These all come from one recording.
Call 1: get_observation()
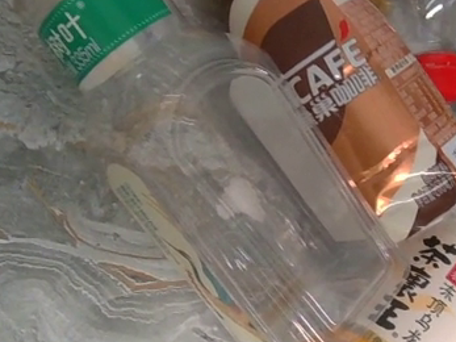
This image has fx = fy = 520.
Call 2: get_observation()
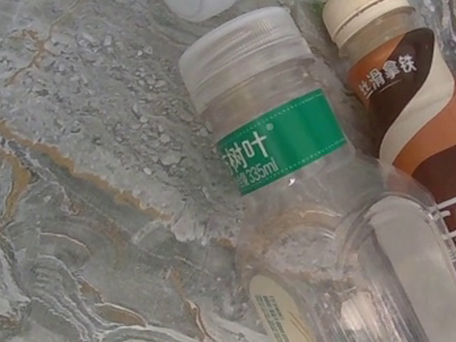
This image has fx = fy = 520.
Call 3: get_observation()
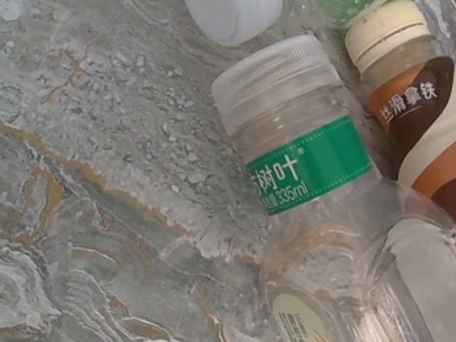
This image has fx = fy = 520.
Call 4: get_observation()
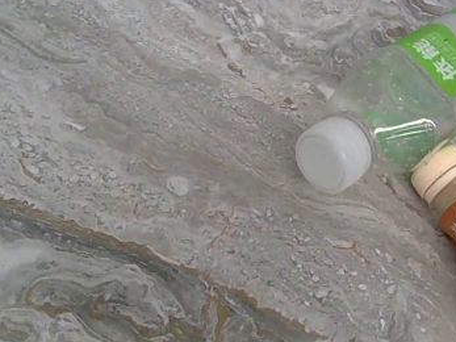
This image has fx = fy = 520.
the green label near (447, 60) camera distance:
25 centimeters
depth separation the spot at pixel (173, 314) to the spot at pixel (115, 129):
4 centimeters
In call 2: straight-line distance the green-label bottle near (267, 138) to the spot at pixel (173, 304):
7 centimeters
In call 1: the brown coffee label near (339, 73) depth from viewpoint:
18 centimeters
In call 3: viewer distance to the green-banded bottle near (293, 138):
15 centimeters
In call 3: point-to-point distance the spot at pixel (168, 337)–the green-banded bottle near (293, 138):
8 centimeters
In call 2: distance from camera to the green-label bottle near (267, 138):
15 centimeters
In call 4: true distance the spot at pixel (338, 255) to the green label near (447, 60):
11 centimeters
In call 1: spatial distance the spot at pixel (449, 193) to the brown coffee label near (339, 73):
6 centimeters
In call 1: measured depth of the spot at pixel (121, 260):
19 centimeters
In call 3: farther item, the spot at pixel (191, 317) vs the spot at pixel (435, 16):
The spot at pixel (435, 16)
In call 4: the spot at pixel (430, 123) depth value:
23 centimeters
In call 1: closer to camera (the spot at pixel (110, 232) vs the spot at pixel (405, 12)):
The spot at pixel (110, 232)
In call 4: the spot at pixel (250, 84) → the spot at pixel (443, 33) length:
10 centimeters
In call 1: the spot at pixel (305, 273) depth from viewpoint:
15 centimeters
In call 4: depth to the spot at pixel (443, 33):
26 centimeters
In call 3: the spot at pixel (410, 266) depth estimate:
15 centimeters
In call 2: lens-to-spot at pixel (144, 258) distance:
18 centimeters
